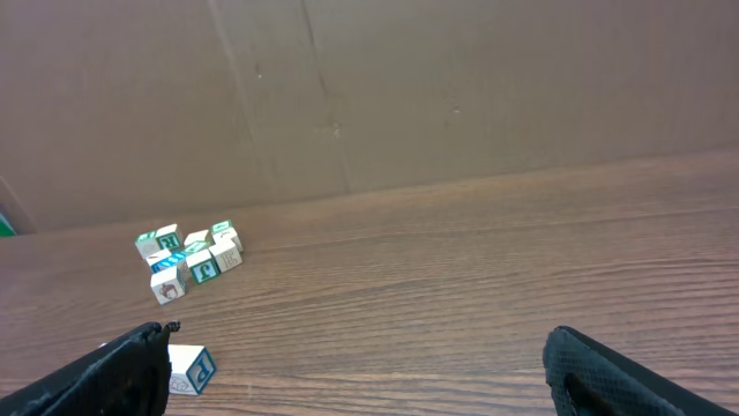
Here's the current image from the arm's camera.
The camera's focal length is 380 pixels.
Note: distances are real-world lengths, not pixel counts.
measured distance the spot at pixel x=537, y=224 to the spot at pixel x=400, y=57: 30.0 centimetres.
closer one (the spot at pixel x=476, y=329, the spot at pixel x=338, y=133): The spot at pixel x=476, y=329.
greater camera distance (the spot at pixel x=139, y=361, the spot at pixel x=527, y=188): The spot at pixel x=527, y=188.
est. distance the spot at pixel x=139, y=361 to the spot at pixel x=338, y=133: 55.2 centimetres.
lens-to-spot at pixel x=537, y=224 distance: 45.1 centimetres.
